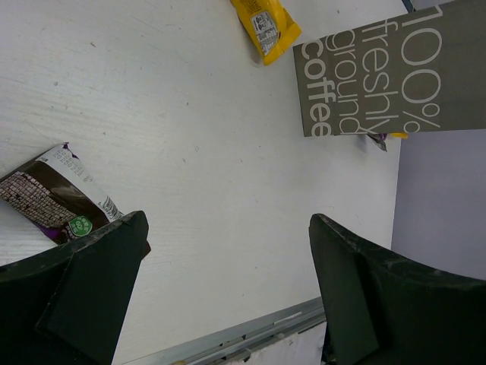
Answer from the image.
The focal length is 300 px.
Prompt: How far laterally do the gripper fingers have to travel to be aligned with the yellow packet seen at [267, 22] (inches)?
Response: About 1.4 in to the right, I think.

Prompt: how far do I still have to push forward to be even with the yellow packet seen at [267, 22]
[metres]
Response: Around 0.259 m forward.

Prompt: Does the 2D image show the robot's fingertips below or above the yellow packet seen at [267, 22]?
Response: The robot's fingertips appear below the yellow packet seen at [267, 22] in the 2D image.

